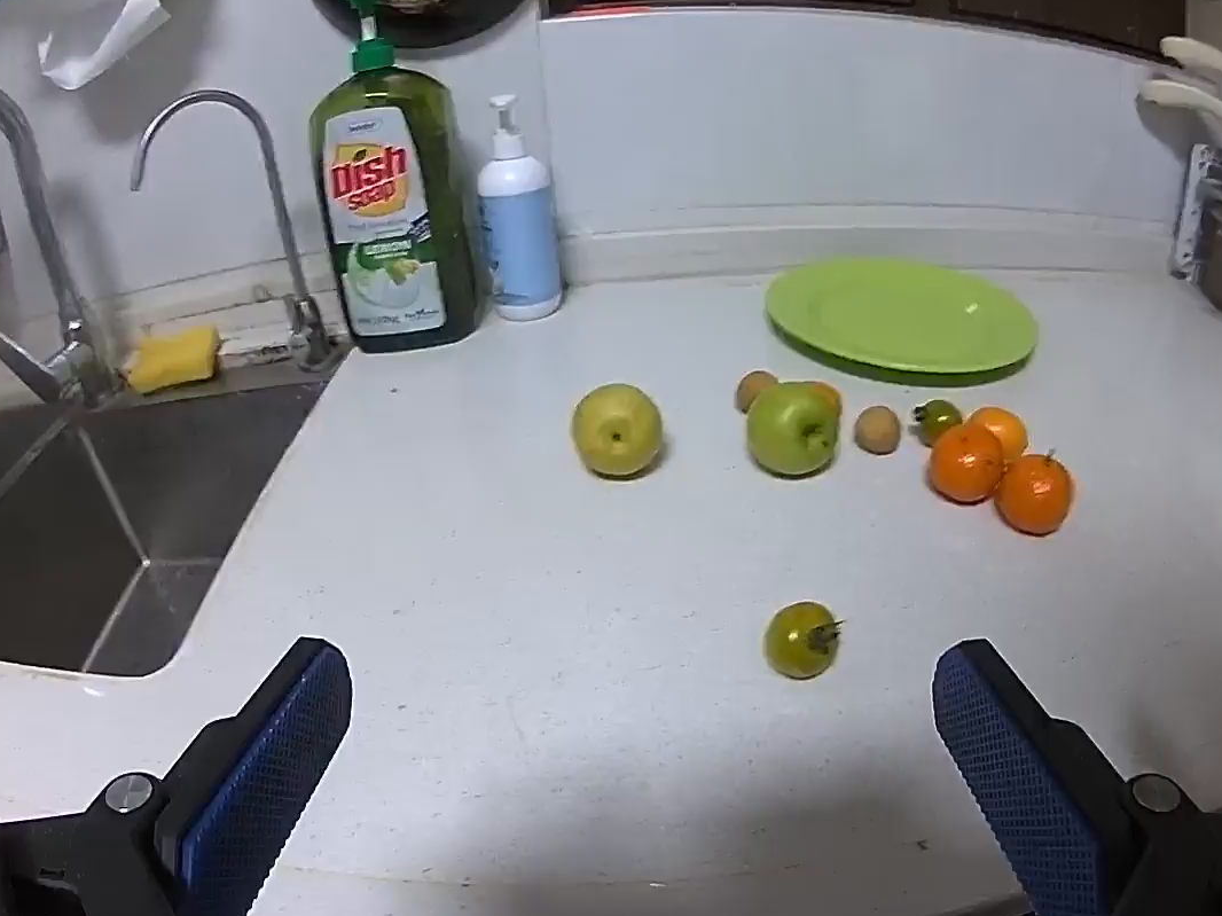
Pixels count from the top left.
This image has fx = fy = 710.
the green apple near (615, 423) - width ... 5 cm
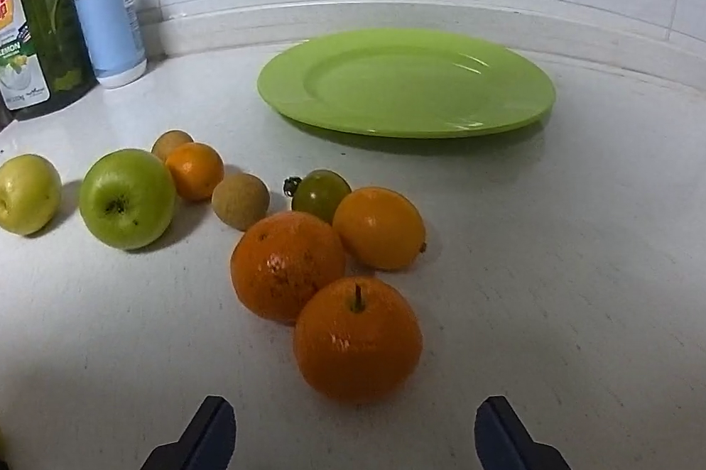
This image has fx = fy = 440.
the orange near (358, 341) - width ... 4 cm
